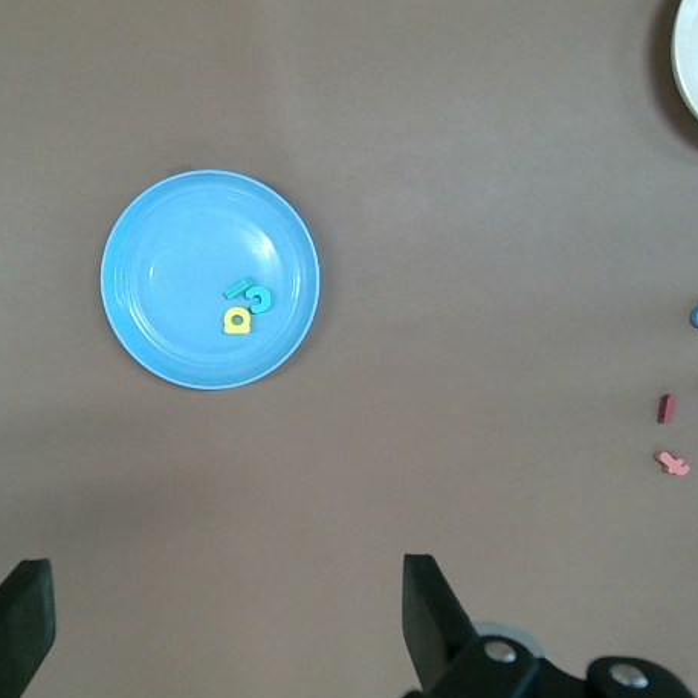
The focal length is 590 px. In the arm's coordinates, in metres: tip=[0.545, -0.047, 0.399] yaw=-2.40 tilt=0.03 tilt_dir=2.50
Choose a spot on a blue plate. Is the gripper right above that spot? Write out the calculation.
Blue plate: pixel (158, 248)
Spot straight below the gripper: (255, 363)
Offset right in the picture ≈ -0.087 m
Offset up in the picture ≈ 0.108 m
Picture right, in the arm's axes = (cos(yaw), sin(yaw)) = (cos(-2.40), sin(-2.40)) = (-0.737, -0.675)
Picture up, in the arm's axes = (-sin(yaw), cos(yaw)) = (0.675, -0.737)
Move = offset right × picture right + offset up × picture up = -0.087 × (-0.737, -0.675) + 0.108 × (0.675, -0.737) = (0.137, -0.021) m
New position = tip + move = (0.545, -0.047) + (0.137, -0.021) = (0.682, -0.068) m
Length of the move = √(0.137² + (-0.021)²) = 0.139 m
Lined up (within 0.02 m)? 0.139 ≥ 0.02, so no
